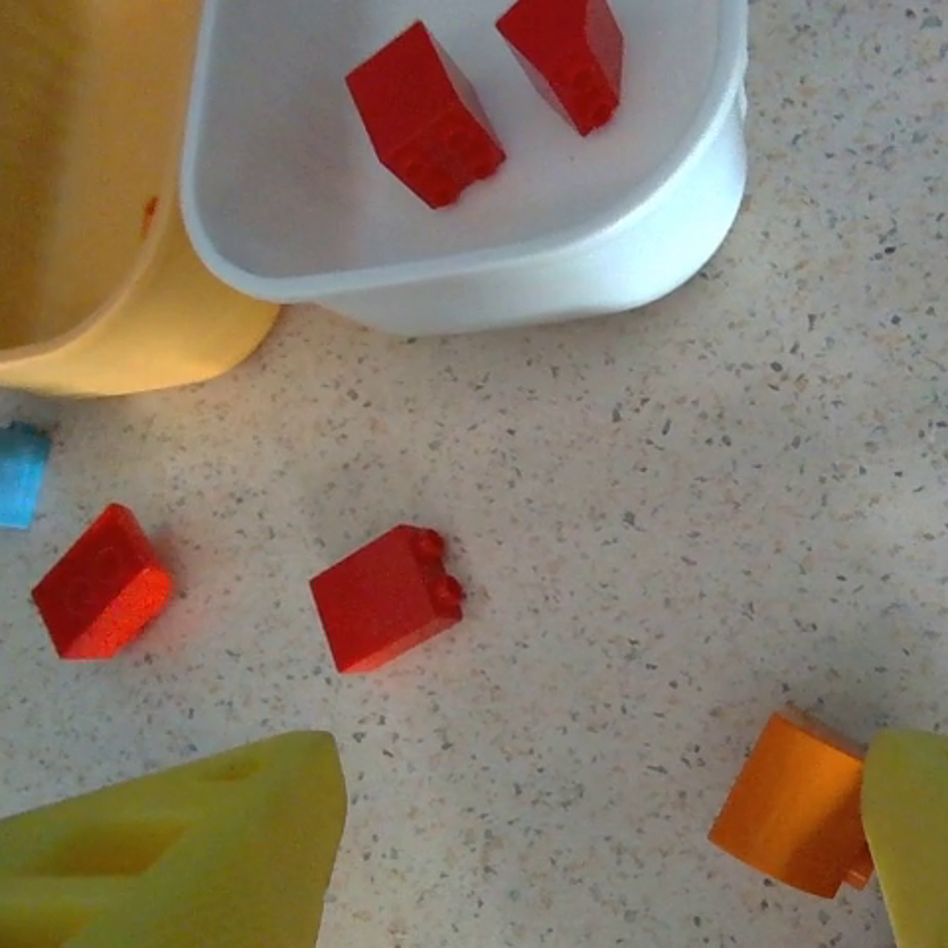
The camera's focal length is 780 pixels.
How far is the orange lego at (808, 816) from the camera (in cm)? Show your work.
Real size ~ 3.4 cm
Edges: (776, 880), (848, 740)
Size in pixels = sqrt((848 - 776)**2 + (880 - 740)**2) = 157 px
Depth = focal length * real size / size in pixels = 780 * 3.4 / 157 = 16.9 cm
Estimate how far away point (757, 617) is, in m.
0.204
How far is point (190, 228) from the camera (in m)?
0.215
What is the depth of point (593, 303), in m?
0.215
